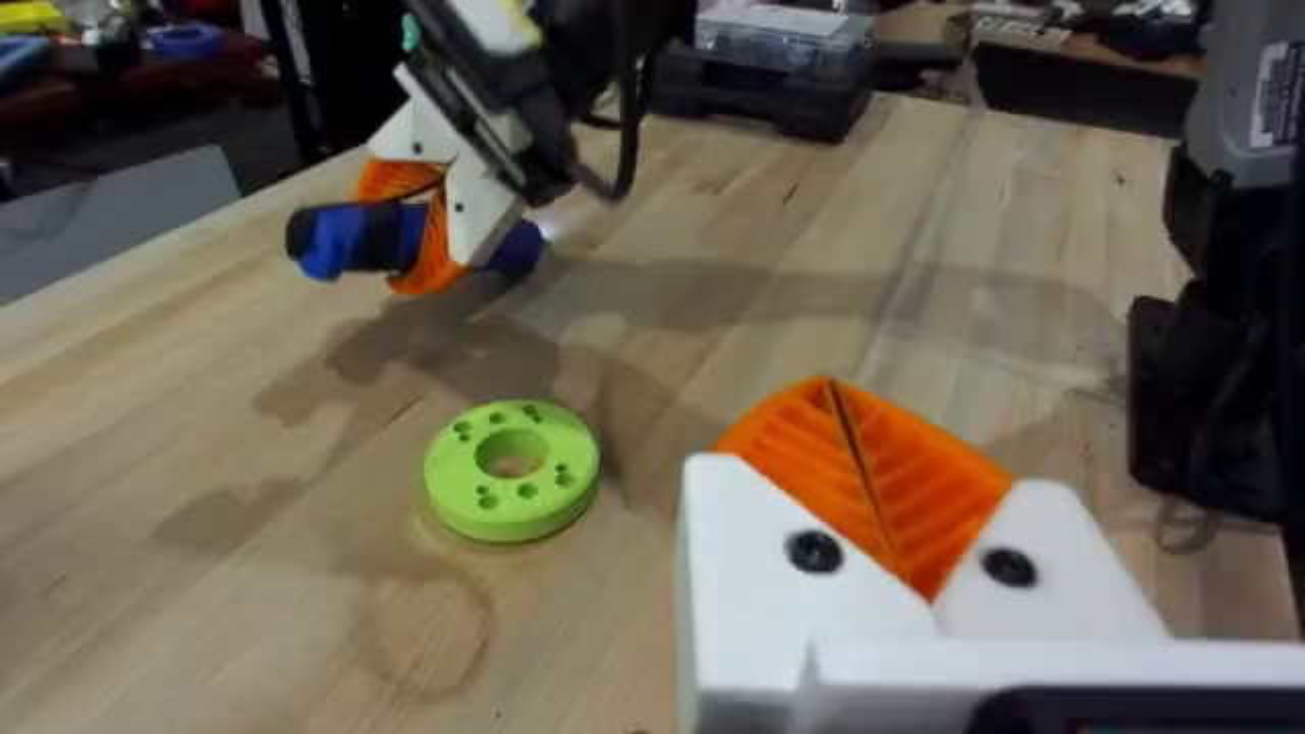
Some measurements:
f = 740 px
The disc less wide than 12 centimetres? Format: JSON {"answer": true}
